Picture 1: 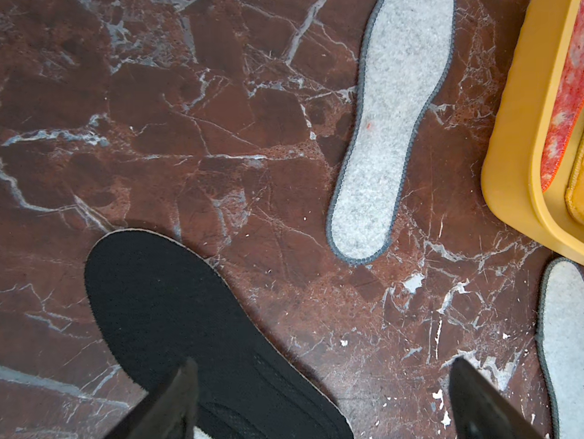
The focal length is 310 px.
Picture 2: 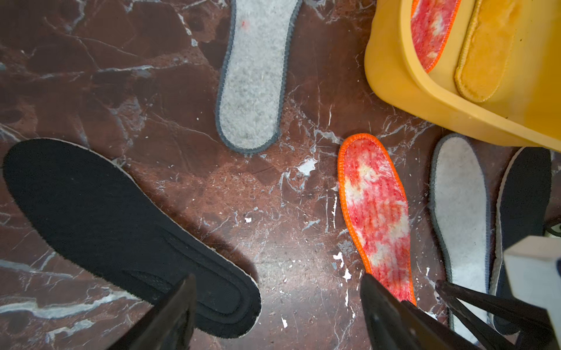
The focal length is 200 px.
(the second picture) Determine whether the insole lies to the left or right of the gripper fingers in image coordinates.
left

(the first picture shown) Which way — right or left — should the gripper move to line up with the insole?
right

